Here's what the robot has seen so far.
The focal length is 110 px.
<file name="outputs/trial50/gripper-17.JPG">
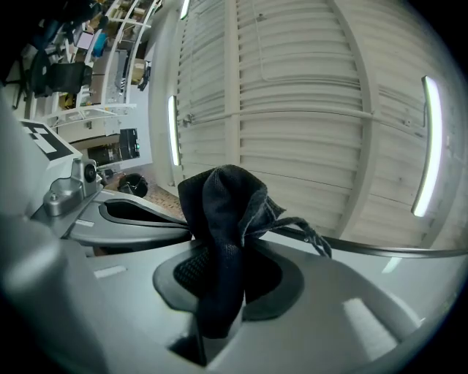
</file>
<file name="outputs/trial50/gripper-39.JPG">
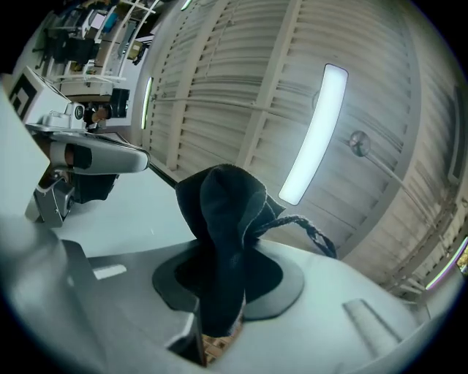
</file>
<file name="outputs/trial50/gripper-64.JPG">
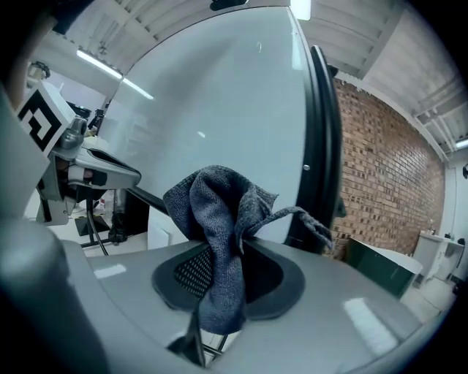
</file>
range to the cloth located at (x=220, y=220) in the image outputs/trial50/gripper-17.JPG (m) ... 0.1
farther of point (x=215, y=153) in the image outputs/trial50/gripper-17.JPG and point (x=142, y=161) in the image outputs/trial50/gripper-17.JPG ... point (x=142, y=161) in the image outputs/trial50/gripper-17.JPG
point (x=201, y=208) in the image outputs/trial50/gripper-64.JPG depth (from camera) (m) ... 0.1
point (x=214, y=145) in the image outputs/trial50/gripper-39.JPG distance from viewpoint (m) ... 1.4
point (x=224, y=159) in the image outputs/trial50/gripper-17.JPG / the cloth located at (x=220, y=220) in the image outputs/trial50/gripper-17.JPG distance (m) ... 1.5
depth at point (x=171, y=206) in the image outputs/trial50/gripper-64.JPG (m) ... 0.1
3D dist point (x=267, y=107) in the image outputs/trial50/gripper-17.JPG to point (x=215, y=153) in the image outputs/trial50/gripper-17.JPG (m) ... 0.9
